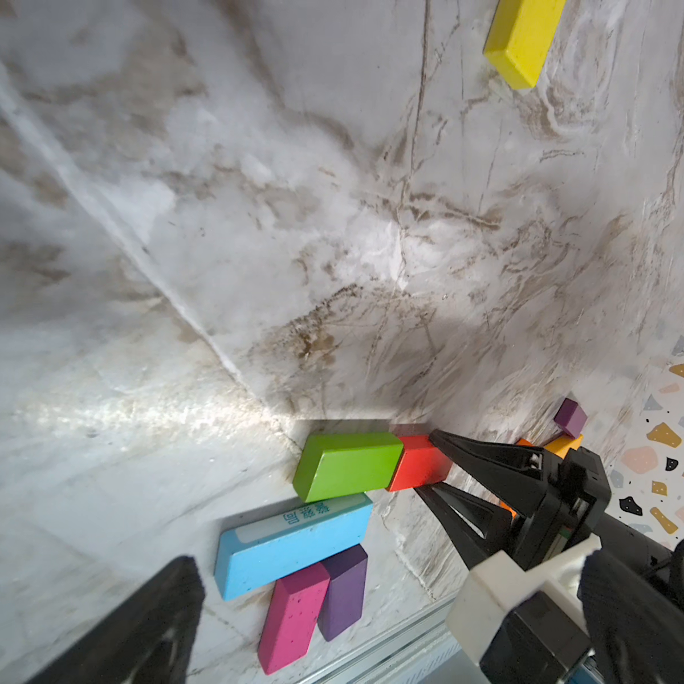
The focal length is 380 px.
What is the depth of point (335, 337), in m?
0.184
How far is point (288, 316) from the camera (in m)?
0.163
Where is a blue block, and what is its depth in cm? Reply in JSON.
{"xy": [267, 549], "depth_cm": 18.7}
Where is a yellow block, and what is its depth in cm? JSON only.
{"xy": [509, 53], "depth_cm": 17.1}
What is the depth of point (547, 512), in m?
0.209
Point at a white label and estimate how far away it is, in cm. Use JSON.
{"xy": [316, 511], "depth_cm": 21.2}
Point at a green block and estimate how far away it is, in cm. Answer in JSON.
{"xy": [346, 464], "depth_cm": 20.2}
